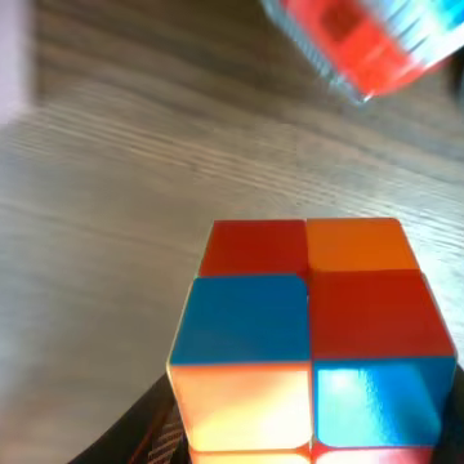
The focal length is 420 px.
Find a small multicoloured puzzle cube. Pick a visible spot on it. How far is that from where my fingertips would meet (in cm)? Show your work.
Where the fingertips would meet: pixel (291, 384), depth ≈ 9.5 cm
Small multicoloured puzzle cube: pixel (312, 362), depth ≈ 6.9 cm
Forward = object depth - fingertip depth = 6.9 - 9.5 = -2.6 cm
Right of the fingertips ≈ 0.3 cm
Down from the fingertips ≈ -1.3 cm
Total distance = sqrt(forward^2 + right^2 + down^2) = sqrt((-2.6)^2 + 0.3^2 + (-1.3)^2) = 2.9 cm
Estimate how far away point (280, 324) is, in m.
0.076
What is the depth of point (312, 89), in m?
0.160
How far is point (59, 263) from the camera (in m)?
0.203
